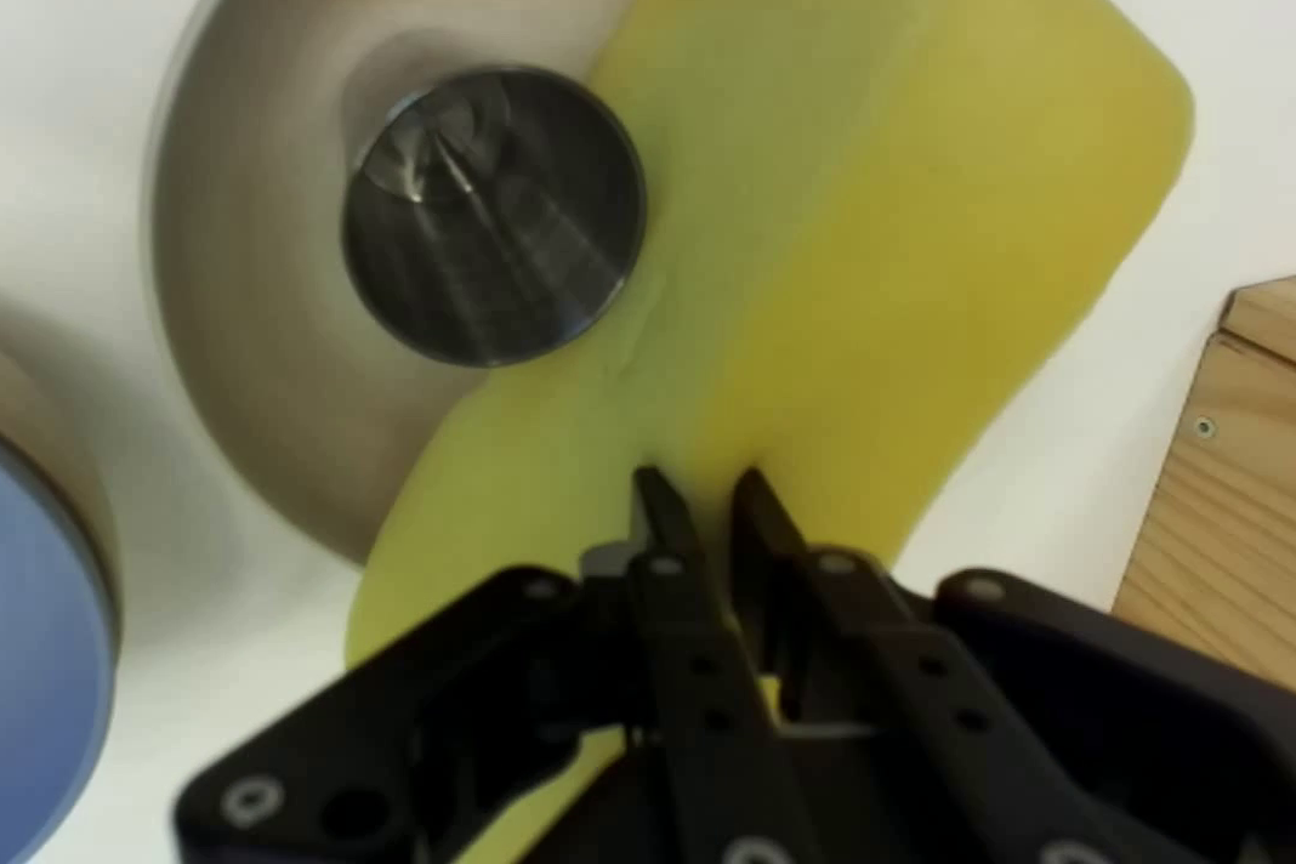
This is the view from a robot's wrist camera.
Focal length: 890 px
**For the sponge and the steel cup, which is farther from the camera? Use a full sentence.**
Depth comparison of the sponge and the steel cup: the farther is the steel cup.

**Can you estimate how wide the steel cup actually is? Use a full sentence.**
To grasp the steel cup, the gripper must open about 5.4 centimetres.

